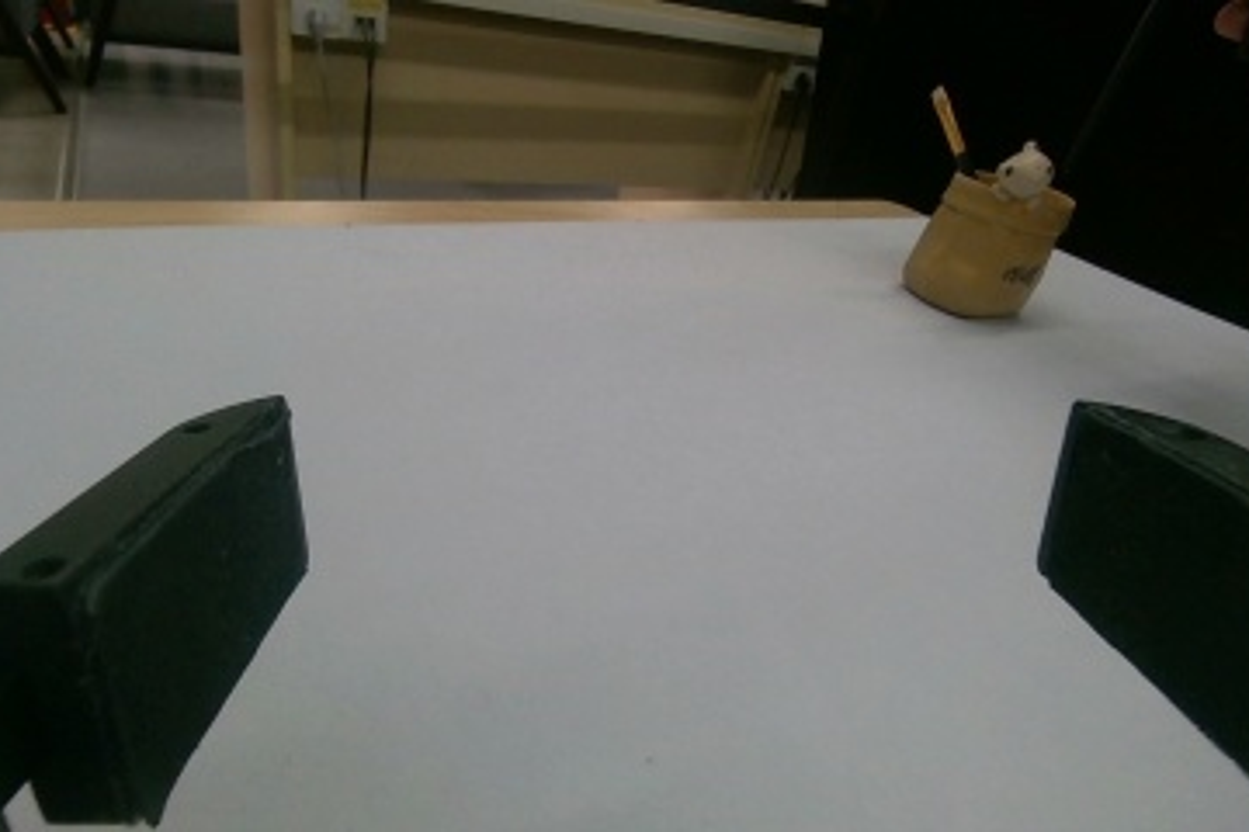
1. I'm about to grab the cup. How wide is it in mm? No need to be exact. Just the number.
73
2. From this vantage point, how far off is the cup in mm? No need to be exact. Just the number.
452
